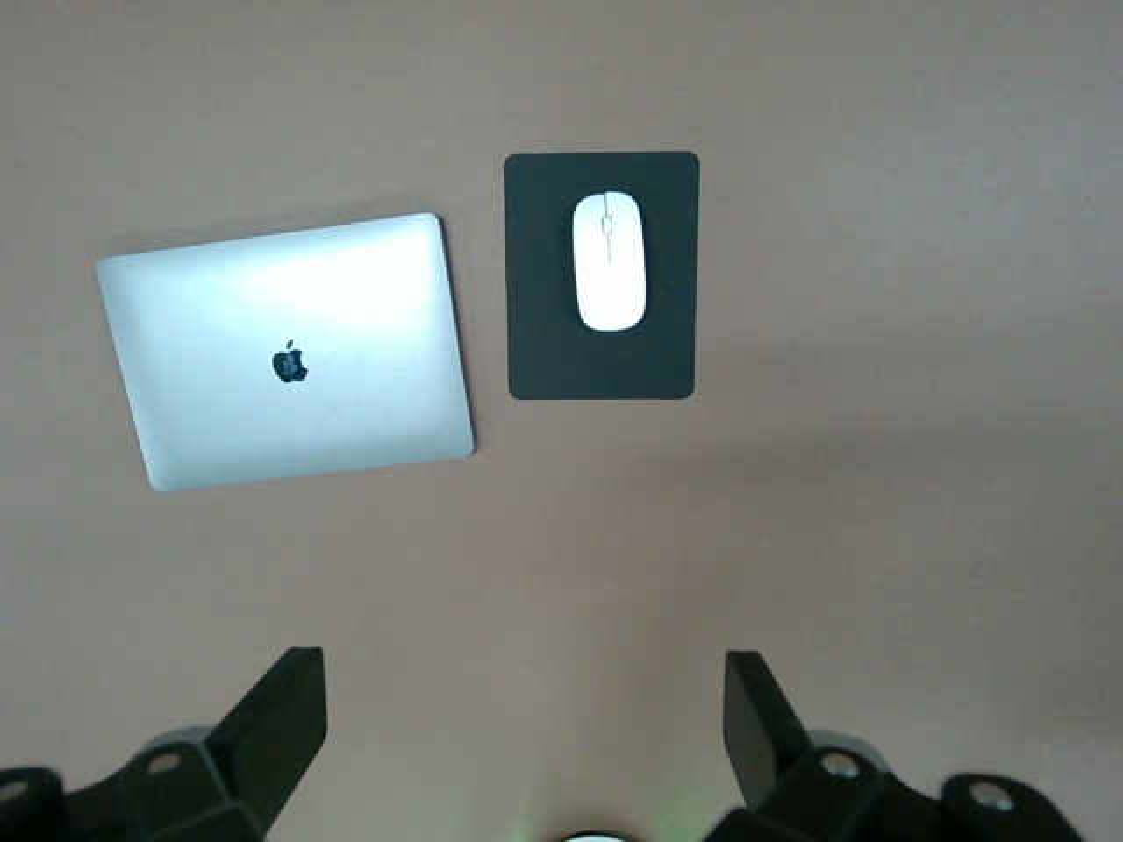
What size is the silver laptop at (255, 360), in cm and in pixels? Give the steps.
Actual size ≈ 30.5 cm
Endpoints: (124, 379), (456, 333)
Size in the image = √((456 - 124)² + (379 - 333)²) = 335 px
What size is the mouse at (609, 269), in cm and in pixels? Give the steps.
Actual size ≈ 11.4 cm
Endpoints: (604, 192), (614, 330)
Size in the image = √((614 - 604)² + (330 - 192)²) = 138 px
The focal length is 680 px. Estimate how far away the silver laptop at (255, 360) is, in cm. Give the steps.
Depth = focal length × actual size / size in the image = 680 × 30.5 / 335 = 61.9 cm
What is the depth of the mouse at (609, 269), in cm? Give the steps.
Depth = focal length × actual size / size in the image = 680 × 11.4 / 138 = 56.2 cm
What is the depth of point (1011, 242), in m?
0.576
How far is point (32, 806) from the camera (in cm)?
9.9
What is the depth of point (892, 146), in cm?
56.3
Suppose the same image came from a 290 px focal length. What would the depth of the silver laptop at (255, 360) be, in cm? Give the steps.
Depth = focal length × actual size / size in the image = 290 × 30.5 / 335 = 26.4 cm
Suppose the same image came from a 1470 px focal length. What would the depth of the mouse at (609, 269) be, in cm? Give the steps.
Depth = focal length × actual size / size in the image = 1470 × 11.4 / 138 = 121.4 cm
